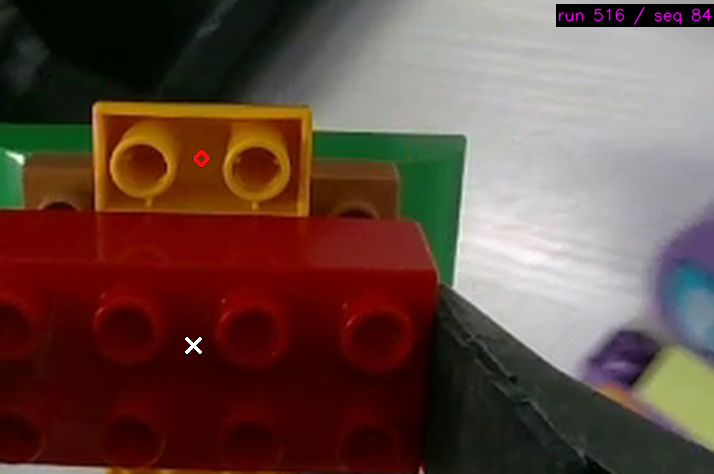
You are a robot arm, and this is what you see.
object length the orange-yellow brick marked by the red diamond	3 centimeters
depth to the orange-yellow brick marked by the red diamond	14 centimeters
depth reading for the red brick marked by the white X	13 centimeters
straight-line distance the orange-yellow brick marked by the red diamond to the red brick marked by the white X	3 centimeters
